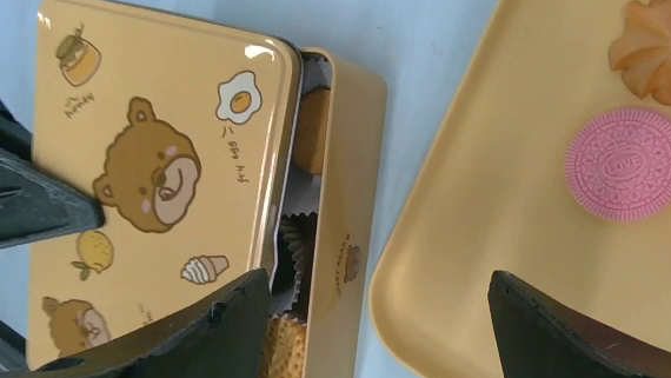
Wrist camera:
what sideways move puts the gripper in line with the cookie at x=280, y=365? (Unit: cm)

Left by 6 centimeters

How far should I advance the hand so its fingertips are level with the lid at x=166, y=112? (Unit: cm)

Approx. 8 centimeters

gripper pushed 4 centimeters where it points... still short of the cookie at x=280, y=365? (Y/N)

N

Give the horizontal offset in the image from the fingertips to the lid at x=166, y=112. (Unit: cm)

Left by 9 centimeters

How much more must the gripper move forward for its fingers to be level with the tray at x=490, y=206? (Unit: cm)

Approx. 6 centimeters

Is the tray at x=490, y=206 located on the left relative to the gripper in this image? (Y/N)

N

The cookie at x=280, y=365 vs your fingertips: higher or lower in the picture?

Lower

